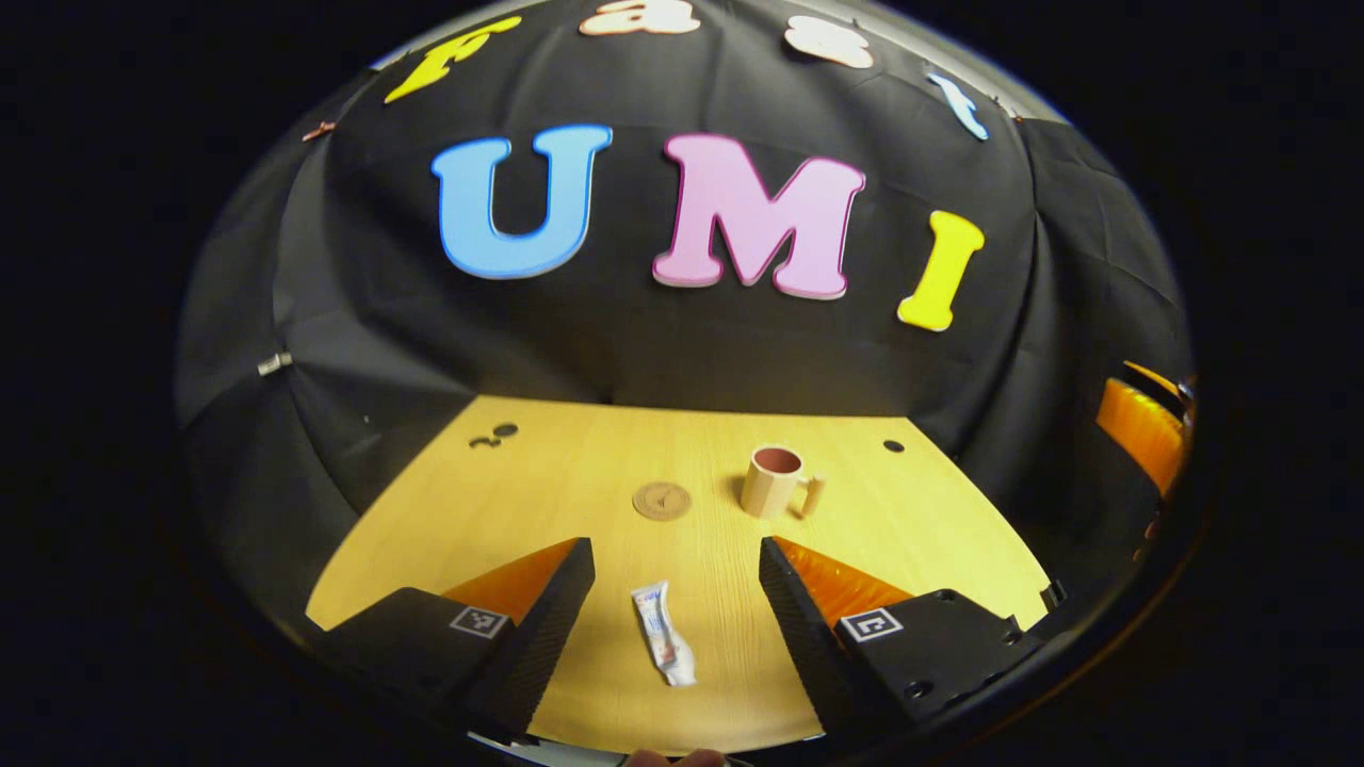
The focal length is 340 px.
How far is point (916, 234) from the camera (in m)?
0.48
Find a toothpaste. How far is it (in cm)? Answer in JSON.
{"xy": [663, 646], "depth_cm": 26.4}
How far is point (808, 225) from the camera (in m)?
0.48
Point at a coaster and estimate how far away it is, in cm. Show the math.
Pixel: (661, 500)
Edges: (632, 501), (691, 501)
Size in pixels = 691 - 632 = 59 px
Physical size ≈ 9.0 cm
Depth = focal length × physical size / size in pixels = 340 × 9.0 / 59 = 51.9 cm
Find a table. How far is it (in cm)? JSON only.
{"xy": [512, 501], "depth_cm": 45.2}
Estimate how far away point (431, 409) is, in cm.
64.6
